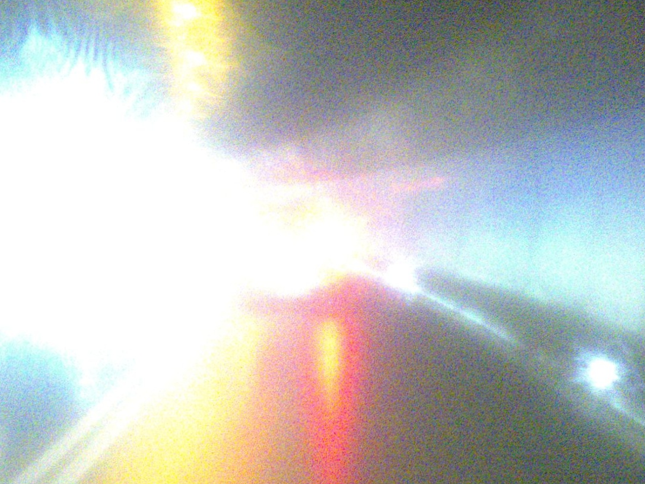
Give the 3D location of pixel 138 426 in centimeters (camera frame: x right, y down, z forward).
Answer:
(-125, 125, 1390)

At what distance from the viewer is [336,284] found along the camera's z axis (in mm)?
30813

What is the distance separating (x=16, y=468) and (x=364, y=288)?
1938cm

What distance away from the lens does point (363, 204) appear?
3084cm

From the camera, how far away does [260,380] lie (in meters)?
30.7

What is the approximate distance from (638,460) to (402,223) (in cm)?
1823

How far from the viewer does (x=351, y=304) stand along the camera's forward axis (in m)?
30.9

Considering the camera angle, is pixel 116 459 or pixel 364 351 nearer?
pixel 116 459

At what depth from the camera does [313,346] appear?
101ft

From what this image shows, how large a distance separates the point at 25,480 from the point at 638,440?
4.29 m

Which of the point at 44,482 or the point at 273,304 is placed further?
the point at 273,304

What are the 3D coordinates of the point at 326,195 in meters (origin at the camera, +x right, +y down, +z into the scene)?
(0.05, -0.71, 30.82)

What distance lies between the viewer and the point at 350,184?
101ft

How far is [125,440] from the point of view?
13.5 m

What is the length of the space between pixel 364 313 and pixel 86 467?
18.7 metres

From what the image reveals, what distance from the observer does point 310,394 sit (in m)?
30.7

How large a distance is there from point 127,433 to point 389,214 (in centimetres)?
1722

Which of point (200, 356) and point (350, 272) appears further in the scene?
point (350, 272)

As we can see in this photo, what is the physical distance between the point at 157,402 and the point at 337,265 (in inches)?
587

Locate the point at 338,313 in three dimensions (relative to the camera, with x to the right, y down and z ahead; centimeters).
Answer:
(24, 108, 3077)

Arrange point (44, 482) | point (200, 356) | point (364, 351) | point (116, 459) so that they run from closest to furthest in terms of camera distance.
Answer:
point (44, 482) < point (116, 459) < point (200, 356) < point (364, 351)

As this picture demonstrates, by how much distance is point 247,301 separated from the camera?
101 ft

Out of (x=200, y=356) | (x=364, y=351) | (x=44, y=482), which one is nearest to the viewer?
(x=44, y=482)
